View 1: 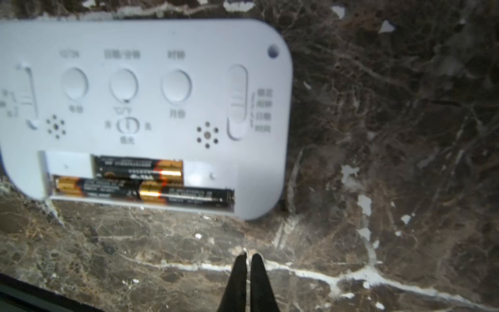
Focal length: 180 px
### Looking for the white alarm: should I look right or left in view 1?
left

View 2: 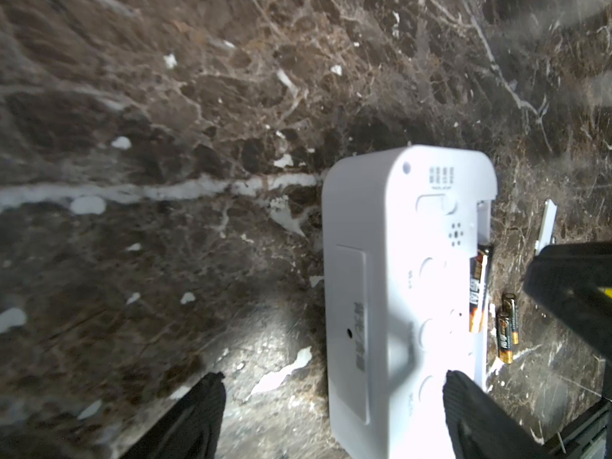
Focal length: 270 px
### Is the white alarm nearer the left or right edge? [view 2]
right

